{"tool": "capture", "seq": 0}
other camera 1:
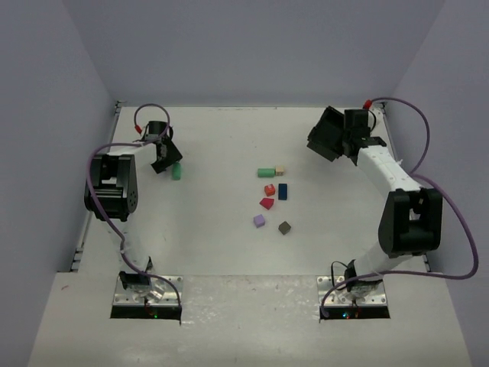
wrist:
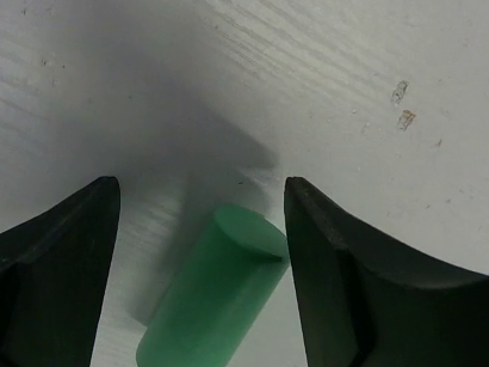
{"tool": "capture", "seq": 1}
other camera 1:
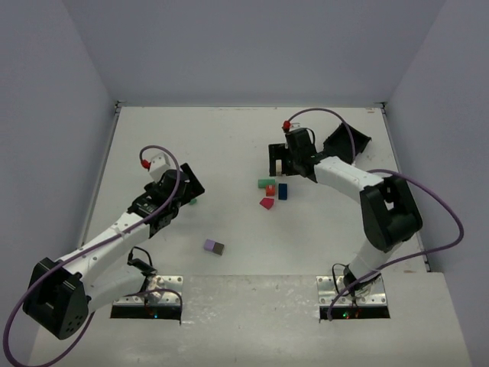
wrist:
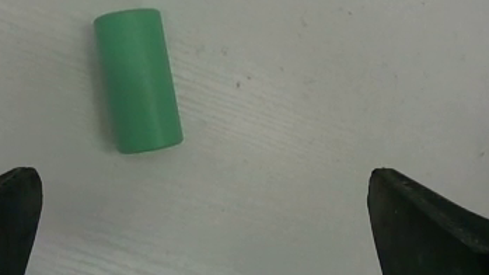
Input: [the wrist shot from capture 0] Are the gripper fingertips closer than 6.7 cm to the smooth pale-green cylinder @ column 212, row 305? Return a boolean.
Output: true
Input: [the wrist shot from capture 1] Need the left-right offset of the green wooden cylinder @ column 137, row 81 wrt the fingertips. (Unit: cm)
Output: left: 3.0 cm
